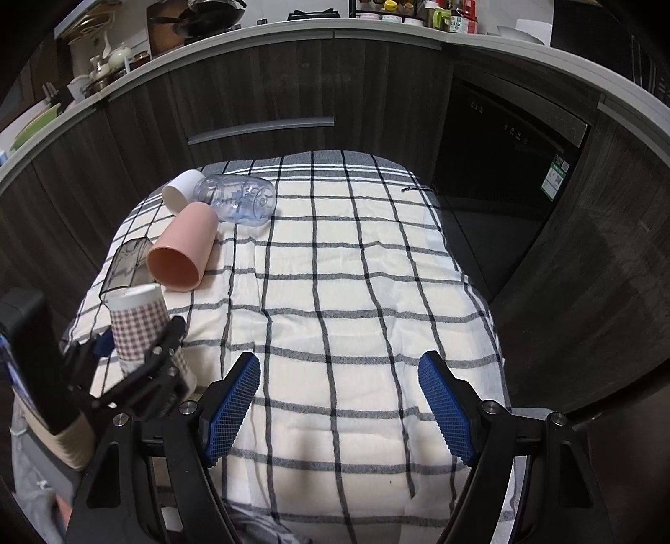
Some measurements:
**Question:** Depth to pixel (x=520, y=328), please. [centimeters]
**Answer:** ~47.5 cm

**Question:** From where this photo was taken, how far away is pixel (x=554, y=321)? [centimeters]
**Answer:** ~36.2 cm

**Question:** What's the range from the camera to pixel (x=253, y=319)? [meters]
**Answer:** ~0.257 m

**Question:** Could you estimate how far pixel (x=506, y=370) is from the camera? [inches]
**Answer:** ~20.6 in

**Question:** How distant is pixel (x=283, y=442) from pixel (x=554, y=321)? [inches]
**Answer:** ~19.5 in

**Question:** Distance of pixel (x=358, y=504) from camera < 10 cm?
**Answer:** No

